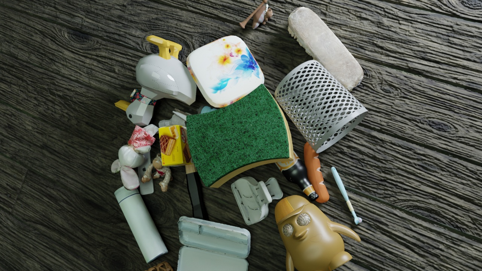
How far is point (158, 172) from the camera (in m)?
0.956
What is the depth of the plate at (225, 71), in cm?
96.4
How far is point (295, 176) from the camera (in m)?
0.862
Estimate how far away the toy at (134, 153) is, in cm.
101.4
